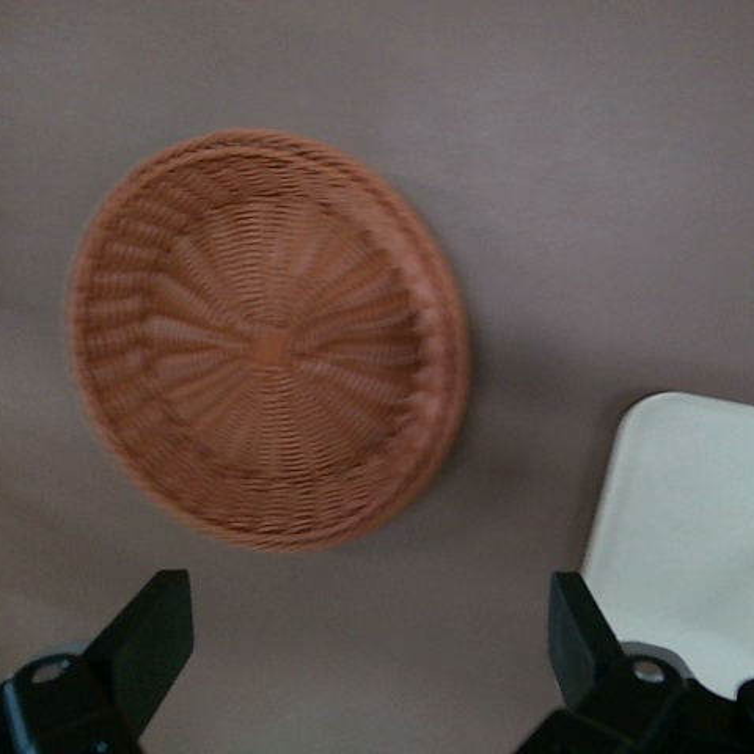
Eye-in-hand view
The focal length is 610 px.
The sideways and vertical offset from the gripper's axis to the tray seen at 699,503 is 21.7 cm to the right and 8.0 cm down.
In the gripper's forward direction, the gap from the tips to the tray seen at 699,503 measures 26.9 cm.
